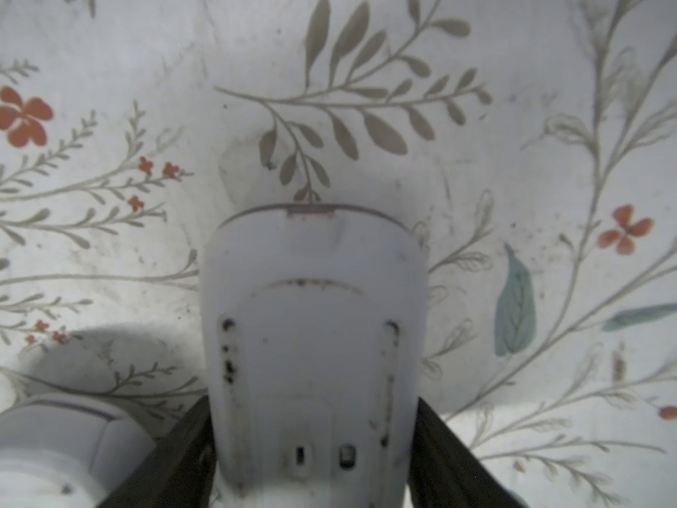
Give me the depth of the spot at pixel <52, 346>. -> 82 mm
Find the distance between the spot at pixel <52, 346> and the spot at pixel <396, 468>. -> 108 mm
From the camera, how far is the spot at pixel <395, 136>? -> 76 mm
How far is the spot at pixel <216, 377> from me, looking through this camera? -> 65 mm
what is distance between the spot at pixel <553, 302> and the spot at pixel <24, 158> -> 155 mm
